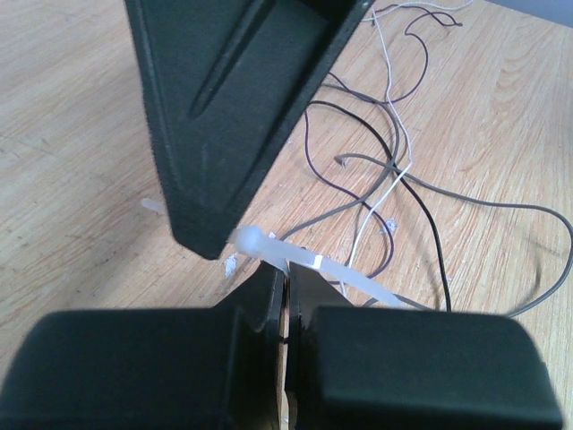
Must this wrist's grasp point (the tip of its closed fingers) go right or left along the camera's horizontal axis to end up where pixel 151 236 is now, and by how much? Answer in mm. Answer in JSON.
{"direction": "left", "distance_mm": 83}

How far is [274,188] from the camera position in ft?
0.869

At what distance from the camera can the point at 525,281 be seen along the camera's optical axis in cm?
24.0

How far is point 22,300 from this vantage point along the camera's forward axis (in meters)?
0.201

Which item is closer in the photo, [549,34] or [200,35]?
[200,35]

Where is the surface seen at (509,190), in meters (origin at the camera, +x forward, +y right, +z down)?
(0.287, 0.185, -0.021)

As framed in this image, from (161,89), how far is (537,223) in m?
0.294

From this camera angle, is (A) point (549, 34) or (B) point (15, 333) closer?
(B) point (15, 333)

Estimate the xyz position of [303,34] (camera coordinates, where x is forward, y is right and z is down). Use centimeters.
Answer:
(8.8, 0.4, -4.6)

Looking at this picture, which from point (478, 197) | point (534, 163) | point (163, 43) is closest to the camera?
point (163, 43)

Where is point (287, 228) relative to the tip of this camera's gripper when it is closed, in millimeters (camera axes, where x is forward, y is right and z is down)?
(96, 7, -9)

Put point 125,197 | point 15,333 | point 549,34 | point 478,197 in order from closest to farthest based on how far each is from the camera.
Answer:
1. point 15,333
2. point 125,197
3. point 478,197
4. point 549,34

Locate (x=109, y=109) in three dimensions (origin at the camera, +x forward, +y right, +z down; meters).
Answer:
(0.296, -0.151, -0.091)

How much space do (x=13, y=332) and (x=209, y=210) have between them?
178mm

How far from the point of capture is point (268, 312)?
0.078 meters

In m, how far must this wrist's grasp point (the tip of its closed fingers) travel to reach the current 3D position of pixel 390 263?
0.118

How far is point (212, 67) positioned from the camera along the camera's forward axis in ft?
0.284

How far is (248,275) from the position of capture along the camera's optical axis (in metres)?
0.223

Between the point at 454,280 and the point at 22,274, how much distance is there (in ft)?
0.898

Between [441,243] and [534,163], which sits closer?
[441,243]

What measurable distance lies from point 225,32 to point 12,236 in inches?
8.63

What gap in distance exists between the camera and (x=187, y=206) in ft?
0.289

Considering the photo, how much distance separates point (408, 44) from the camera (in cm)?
40.2

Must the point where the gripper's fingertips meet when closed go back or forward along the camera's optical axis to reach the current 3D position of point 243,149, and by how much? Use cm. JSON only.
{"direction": "back", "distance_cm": 6.1}

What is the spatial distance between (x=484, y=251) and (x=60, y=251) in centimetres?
28.8

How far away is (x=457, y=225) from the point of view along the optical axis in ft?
0.858
